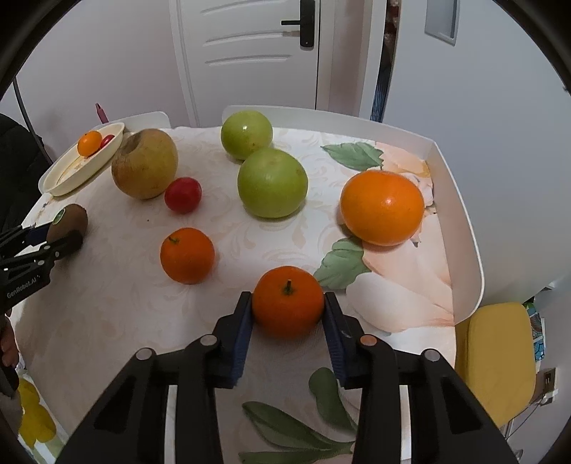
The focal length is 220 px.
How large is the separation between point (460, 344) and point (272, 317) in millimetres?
120

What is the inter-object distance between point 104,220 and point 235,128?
0.167m

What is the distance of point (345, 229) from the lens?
16.0 centimetres

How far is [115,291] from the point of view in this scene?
12.7 cm

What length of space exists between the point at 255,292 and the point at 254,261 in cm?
3.7

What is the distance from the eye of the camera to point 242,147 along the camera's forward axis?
0.627 feet

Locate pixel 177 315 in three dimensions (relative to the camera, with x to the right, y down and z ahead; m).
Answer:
(-0.069, 0.046, 0.121)

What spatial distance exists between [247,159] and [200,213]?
0.061m

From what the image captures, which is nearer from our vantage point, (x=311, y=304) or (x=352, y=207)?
(x=311, y=304)

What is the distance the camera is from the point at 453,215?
0.136 meters

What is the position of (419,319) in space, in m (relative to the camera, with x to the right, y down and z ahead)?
(0.084, 0.049, 0.114)

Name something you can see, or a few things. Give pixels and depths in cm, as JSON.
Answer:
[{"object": "mandarin", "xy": [288, 302], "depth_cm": 10.0}]

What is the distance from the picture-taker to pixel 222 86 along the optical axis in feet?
3.115

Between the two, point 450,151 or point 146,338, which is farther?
point 450,151

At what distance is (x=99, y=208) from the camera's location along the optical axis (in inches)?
7.25

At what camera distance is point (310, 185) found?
0.190 metres

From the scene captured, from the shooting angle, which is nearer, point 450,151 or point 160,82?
point 450,151

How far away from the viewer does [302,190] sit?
0.149 metres
